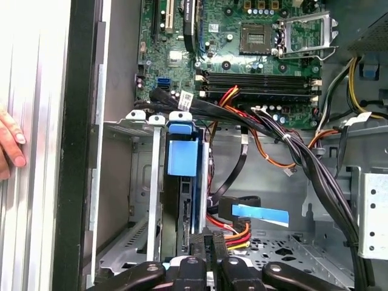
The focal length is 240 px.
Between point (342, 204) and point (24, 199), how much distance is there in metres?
0.403

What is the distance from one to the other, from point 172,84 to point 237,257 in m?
0.254

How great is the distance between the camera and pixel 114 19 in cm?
23.6

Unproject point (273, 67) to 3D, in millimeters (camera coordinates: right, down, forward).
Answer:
(107, -107, 319)

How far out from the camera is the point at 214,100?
0.314m

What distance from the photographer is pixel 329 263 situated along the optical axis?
9.89 inches

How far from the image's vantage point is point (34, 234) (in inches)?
13.60

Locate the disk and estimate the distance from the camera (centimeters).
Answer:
(181, 159), 18.0 centimeters

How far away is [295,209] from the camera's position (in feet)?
1.083

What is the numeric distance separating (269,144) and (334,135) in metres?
0.086

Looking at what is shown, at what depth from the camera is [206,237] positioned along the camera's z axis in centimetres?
15.4

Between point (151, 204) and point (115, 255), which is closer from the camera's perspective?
point (151, 204)

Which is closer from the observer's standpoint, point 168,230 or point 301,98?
point 168,230

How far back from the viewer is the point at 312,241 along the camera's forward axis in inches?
12.39

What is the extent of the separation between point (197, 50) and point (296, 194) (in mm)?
237

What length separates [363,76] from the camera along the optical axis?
1.063 feet

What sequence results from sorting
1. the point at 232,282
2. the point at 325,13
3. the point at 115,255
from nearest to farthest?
1. the point at 232,282
2. the point at 115,255
3. the point at 325,13

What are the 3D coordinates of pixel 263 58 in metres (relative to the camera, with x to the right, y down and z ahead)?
(0.094, -0.120, 0.320)
